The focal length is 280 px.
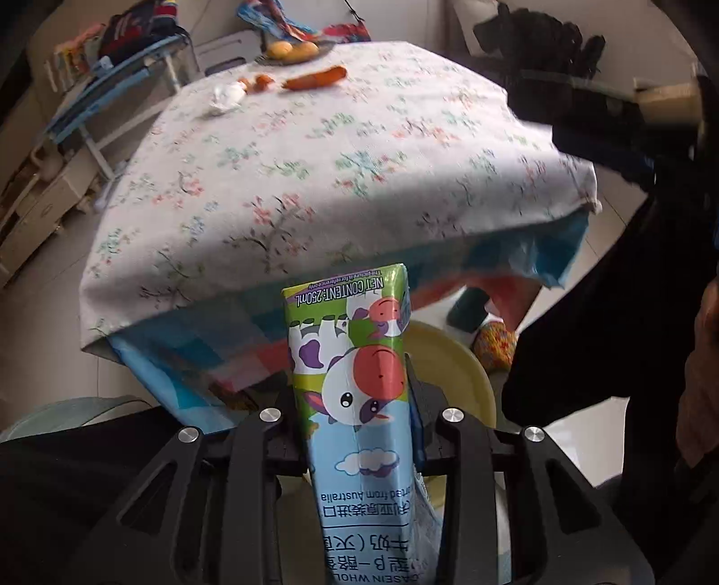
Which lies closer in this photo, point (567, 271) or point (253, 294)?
point (253, 294)

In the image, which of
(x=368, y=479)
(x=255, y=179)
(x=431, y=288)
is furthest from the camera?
(x=431, y=288)

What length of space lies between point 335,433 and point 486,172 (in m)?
0.187

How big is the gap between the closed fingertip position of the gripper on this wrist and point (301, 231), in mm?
84

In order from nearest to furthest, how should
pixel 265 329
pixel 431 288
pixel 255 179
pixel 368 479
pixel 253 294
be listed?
1. pixel 368 479
2. pixel 255 179
3. pixel 253 294
4. pixel 265 329
5. pixel 431 288

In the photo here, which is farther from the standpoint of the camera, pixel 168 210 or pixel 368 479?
pixel 168 210

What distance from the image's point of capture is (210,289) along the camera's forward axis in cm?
16.7

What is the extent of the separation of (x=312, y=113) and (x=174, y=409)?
30.9 centimetres

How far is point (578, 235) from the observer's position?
0.236 m

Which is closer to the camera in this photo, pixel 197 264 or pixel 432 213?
pixel 197 264

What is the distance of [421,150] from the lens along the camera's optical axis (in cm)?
17.5

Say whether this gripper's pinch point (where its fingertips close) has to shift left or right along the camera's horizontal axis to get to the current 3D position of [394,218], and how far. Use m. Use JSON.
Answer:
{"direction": "right", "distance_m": 0.024}

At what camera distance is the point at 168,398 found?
0.652 feet

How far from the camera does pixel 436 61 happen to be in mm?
324

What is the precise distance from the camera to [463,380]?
303 mm

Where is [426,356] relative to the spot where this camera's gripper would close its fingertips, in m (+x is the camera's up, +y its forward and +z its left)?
(-0.050, 0.224, -0.091)

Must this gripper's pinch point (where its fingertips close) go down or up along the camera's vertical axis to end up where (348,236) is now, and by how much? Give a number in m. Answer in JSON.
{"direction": "up", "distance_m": 0.070}

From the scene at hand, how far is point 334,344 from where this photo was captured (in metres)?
0.077

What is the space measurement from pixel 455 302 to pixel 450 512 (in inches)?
20.40

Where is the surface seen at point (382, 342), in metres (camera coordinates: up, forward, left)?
(-0.013, 0.074, -0.007)

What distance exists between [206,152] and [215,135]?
1.35 inches

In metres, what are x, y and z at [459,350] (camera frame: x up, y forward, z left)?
(-0.064, 0.286, -0.112)

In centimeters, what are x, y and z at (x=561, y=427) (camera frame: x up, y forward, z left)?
(-30.1, 43.8, -45.2)

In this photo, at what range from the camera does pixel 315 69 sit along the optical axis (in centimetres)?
30.9

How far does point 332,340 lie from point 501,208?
7.47 inches

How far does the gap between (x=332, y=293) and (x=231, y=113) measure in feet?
0.955

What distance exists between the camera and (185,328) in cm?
20.5
